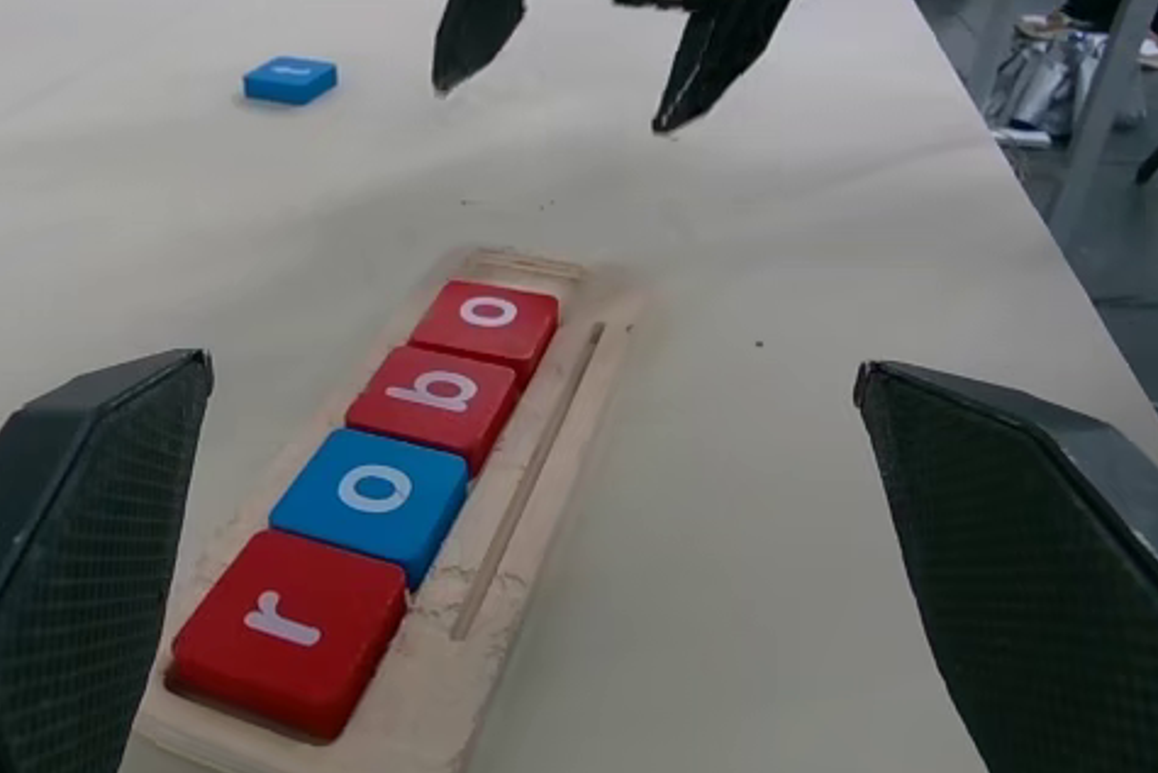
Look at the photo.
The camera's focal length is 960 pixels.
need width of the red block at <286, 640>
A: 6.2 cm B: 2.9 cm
B

